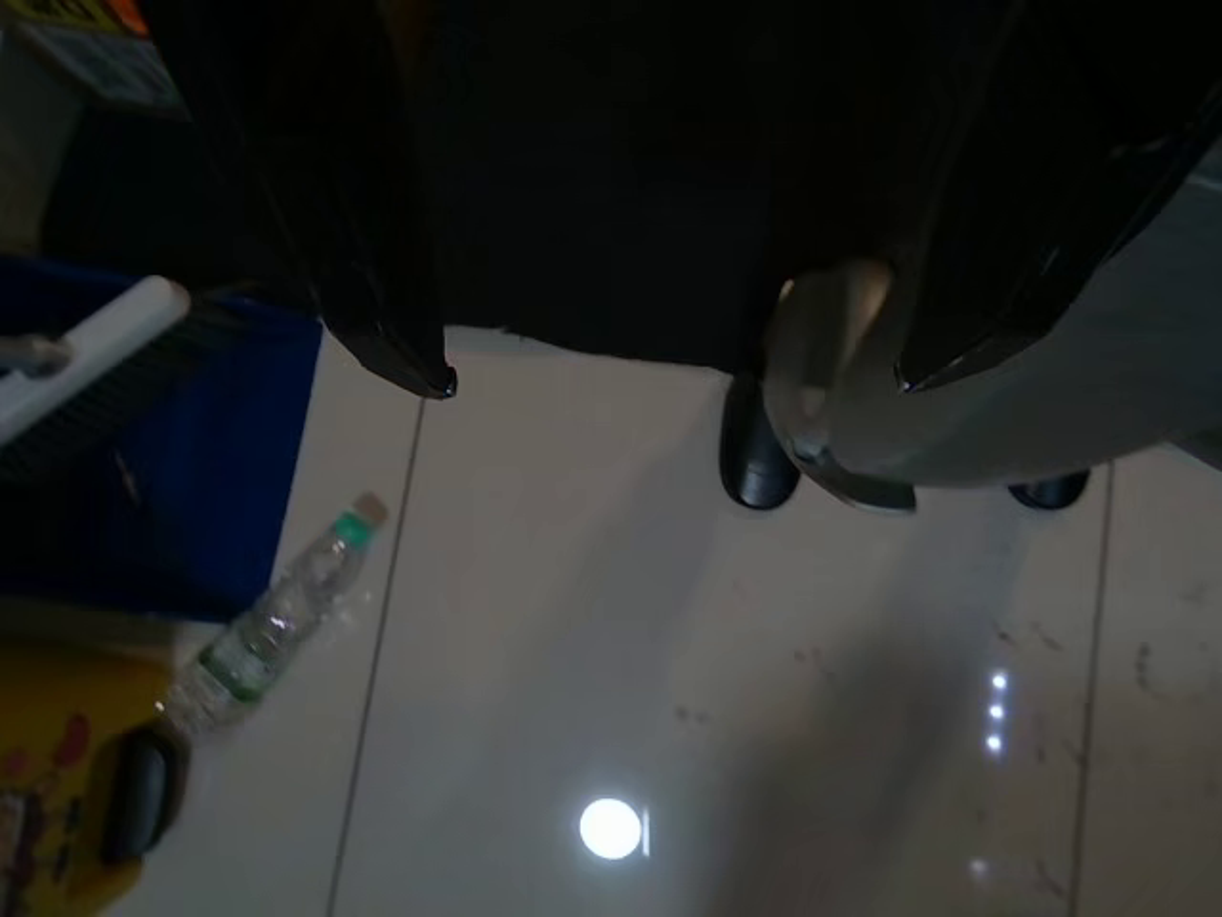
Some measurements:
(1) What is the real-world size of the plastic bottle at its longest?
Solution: 21 cm
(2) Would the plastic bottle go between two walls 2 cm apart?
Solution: no
